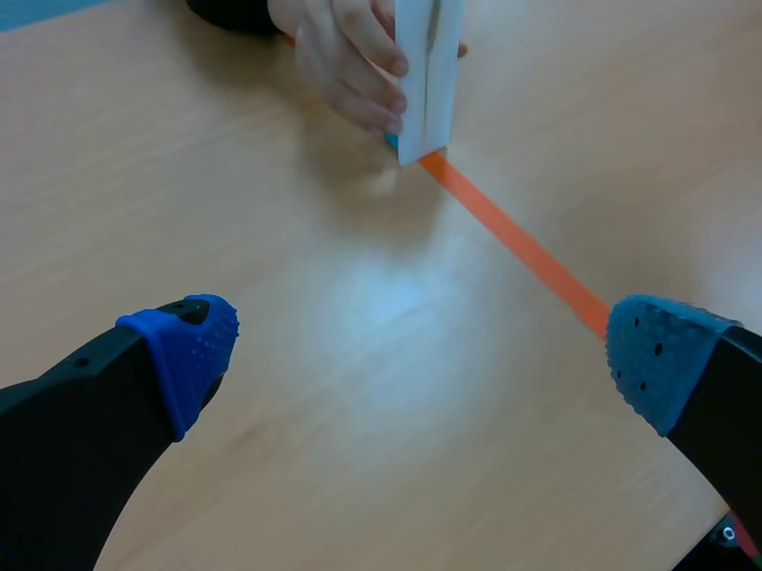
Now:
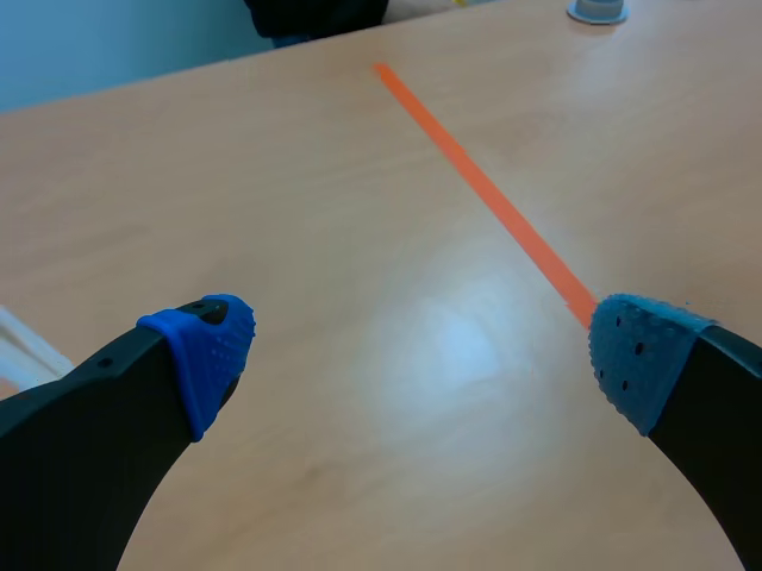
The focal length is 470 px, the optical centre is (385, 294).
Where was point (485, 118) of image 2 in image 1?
hidden
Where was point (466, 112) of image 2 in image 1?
hidden
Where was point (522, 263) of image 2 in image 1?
[433, 193]
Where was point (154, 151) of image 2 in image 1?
[5, 127]
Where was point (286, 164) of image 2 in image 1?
[168, 124]
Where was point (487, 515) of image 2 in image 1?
[435, 442]
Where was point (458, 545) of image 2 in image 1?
[412, 476]
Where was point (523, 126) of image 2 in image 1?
hidden
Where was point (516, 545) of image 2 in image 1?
[466, 463]
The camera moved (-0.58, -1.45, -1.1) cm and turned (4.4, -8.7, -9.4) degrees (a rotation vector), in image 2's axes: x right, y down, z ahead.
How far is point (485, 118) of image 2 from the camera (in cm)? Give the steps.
Same point in image 1: hidden, so can't triangulate
Depth by eye ≈ 46.0 cm
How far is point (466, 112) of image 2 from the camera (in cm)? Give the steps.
Same point in image 1: hidden, so can't triangulate
Depth by eye ≈ 46.6 cm
